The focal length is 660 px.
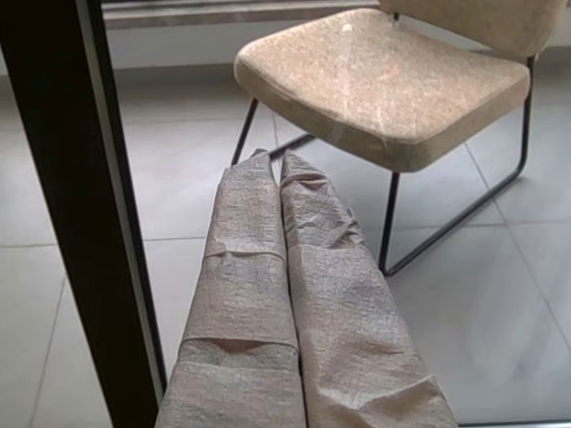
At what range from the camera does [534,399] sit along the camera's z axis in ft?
4.482

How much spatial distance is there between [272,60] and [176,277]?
0.577m

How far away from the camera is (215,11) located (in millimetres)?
2067

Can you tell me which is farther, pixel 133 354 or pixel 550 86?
pixel 550 86

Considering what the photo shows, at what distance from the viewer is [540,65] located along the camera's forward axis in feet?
7.128

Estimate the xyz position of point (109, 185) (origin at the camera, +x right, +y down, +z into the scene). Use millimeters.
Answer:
(-203, -32, 746)

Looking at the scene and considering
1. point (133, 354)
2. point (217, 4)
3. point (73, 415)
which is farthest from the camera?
point (217, 4)

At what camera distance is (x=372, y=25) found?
69.68 inches

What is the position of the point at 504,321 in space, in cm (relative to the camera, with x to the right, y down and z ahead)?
(47.7, 23.7, 150.1)

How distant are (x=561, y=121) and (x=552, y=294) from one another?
663mm

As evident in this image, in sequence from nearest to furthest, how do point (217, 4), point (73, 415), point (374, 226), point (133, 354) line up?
point (133, 354), point (73, 415), point (374, 226), point (217, 4)

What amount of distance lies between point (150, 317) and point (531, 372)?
2.809ft

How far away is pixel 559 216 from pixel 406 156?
0.575m

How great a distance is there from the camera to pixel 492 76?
5.102 feet

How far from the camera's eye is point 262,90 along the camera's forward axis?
5.237ft

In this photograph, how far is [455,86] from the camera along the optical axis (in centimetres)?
151.7

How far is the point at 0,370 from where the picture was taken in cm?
140.4

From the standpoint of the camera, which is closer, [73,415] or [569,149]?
[73,415]

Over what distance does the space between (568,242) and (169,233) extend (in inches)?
38.64

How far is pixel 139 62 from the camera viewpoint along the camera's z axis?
2.166 m

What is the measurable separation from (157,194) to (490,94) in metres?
0.879

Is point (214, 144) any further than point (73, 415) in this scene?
Yes

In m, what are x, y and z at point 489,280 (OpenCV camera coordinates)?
(0.469, 0.157, 1.584)
